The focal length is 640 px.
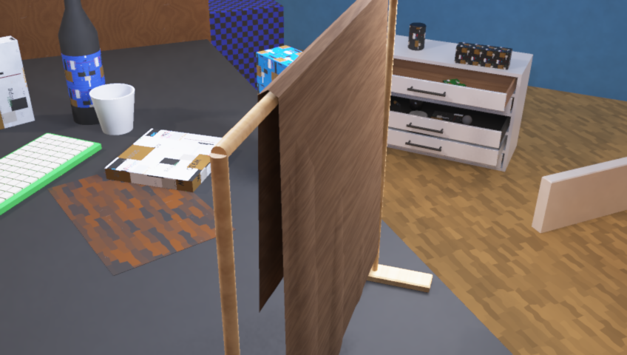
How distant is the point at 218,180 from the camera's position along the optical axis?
0.32 meters

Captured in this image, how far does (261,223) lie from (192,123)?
974 mm

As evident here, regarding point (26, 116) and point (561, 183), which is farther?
point (561, 183)

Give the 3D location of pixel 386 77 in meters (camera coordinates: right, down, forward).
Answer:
(0.087, -0.120, 0.767)

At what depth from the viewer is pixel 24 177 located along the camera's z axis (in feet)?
3.68

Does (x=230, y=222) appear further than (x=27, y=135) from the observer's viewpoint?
No

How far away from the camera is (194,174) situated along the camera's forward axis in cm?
112.0

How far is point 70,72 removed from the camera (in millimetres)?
1303

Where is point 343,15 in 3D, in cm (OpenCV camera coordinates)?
(2.5, -13.3, 52.6)

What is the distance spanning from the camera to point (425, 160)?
294.6cm

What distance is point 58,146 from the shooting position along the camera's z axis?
48.48 inches

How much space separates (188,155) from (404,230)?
55.07 inches

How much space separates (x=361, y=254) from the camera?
2.289 feet

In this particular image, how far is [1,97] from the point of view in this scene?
1307 mm

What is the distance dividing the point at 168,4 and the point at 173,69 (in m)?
0.25

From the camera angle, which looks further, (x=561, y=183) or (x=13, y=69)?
(x=561, y=183)

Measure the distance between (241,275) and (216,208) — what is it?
596 millimetres
